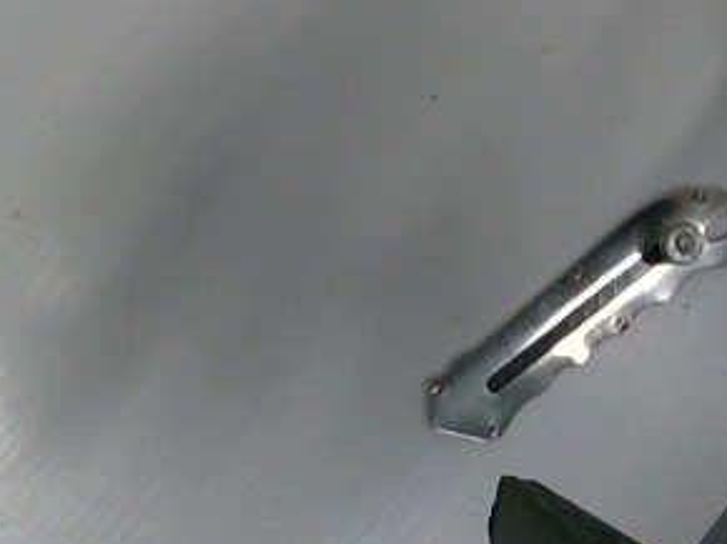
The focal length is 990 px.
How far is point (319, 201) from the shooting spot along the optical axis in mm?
324

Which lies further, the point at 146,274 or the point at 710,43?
the point at 710,43

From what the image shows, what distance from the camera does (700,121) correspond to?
35.9 cm

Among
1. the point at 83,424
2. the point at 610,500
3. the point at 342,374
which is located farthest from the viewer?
the point at 610,500

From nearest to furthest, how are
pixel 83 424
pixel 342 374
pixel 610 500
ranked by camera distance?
pixel 83 424
pixel 342 374
pixel 610 500

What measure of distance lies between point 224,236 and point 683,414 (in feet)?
0.572

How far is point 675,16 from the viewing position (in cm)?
35.6

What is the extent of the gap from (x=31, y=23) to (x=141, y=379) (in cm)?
11.4

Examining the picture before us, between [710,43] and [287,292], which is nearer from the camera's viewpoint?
[287,292]

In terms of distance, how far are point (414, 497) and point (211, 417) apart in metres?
0.075

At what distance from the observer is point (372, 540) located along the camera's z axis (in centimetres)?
32.8

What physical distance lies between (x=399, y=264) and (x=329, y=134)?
0.048m

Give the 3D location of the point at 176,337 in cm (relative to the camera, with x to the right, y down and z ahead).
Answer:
(-6.0, 2.1, 31.2)

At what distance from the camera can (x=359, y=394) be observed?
0.327 metres

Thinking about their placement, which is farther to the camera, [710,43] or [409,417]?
[710,43]

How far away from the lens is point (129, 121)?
1.012ft

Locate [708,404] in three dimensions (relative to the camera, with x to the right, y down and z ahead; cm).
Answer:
(12.2, 4.8, 36.0)

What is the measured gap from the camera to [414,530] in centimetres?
33.2

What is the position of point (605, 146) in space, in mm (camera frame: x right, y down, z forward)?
(81, -41, 350)

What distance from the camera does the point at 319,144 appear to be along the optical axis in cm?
32.4

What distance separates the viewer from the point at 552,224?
0.345 meters

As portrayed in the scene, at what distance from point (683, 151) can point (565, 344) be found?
0.078 m

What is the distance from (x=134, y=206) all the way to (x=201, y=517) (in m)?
0.103
